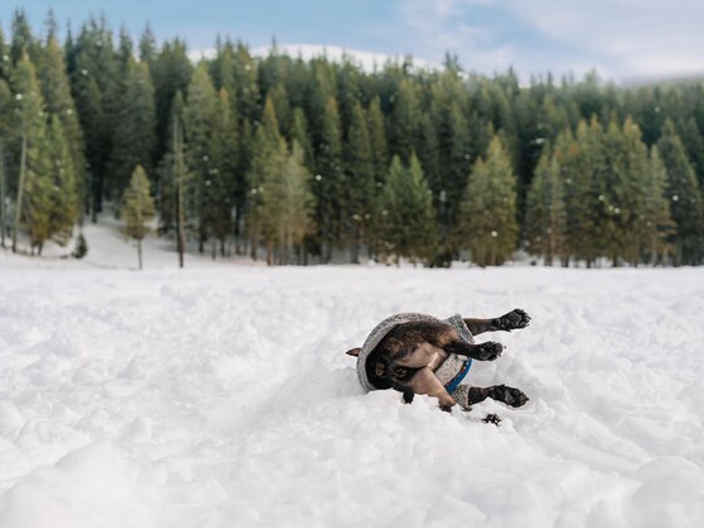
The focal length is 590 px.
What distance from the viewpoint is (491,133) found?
229 ft

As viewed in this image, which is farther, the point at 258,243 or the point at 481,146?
the point at 481,146

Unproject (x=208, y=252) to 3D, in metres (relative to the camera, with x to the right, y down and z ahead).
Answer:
(-14.08, -1.11, 57.48)

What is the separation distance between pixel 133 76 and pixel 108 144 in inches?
336

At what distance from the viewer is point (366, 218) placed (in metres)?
57.7

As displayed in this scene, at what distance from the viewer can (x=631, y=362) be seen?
571 cm

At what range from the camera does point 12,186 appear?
49445 millimetres

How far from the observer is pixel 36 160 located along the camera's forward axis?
156 ft

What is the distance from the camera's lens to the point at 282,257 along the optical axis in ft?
174

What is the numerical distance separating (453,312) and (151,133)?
63.7 meters

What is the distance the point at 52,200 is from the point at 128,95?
24090 millimetres

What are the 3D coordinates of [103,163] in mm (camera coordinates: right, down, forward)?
(-29301, -11774, 68940)

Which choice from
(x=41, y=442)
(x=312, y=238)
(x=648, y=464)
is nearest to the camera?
(x=648, y=464)

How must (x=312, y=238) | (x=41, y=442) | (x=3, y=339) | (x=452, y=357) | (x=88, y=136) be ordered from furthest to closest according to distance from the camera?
(x=88, y=136) > (x=312, y=238) > (x=3, y=339) > (x=452, y=357) > (x=41, y=442)

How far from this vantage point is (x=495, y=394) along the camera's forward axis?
4.56 m

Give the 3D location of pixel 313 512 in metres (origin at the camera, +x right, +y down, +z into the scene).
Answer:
(-0.19, 1.19, 2.83)

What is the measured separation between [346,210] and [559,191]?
19.9m

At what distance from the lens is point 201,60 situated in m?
76.3

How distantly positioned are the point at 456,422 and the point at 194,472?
165 cm

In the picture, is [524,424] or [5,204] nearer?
[524,424]

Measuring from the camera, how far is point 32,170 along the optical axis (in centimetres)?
4749

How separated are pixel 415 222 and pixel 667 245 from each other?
2299 centimetres

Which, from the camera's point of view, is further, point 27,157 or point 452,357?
point 27,157
